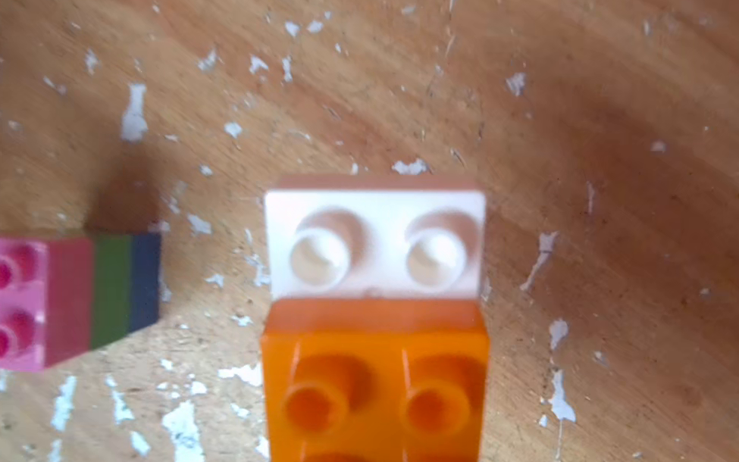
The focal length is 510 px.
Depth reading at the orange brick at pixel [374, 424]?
roughly 7.4 cm
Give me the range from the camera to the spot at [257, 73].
roughly 18.3 cm
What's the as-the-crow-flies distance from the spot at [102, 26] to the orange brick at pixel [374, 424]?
roughly 17.9 cm
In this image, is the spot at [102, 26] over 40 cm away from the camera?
no
